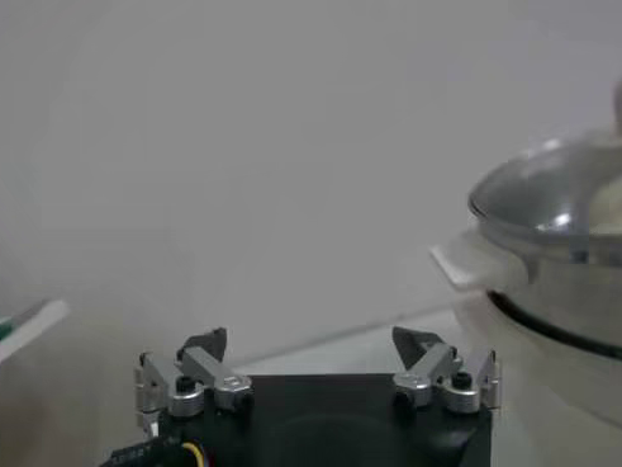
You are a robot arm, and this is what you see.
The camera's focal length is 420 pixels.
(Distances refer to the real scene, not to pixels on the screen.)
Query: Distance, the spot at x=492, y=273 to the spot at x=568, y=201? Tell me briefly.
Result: Best guess: 19.0 cm.
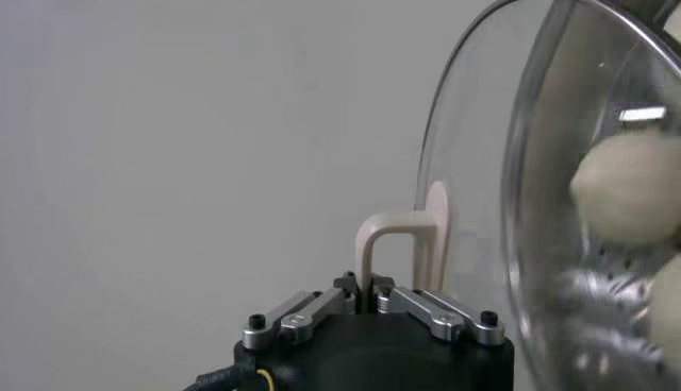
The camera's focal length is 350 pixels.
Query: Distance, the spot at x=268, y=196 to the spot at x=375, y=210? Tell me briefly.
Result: Best guess: 16.0 cm.
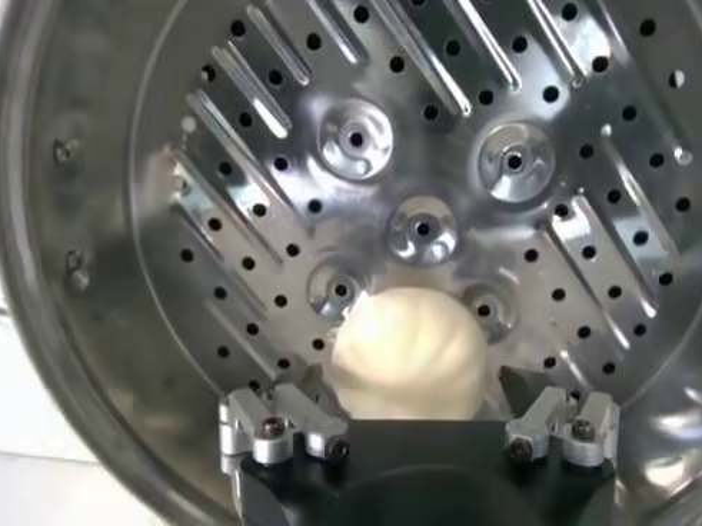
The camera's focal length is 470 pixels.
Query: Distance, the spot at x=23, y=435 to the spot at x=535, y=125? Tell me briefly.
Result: Best guess: 52.0 cm.
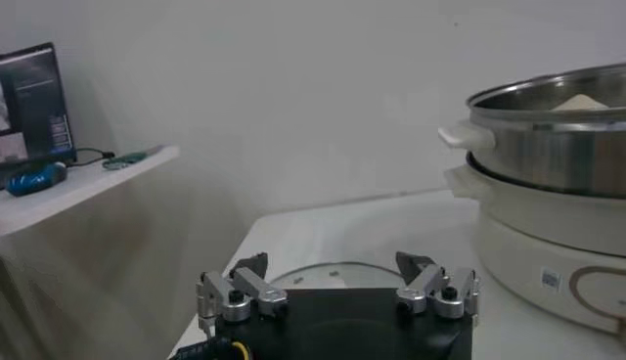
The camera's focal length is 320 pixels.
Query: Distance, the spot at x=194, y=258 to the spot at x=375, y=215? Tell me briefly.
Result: Best guess: 51.3 cm.
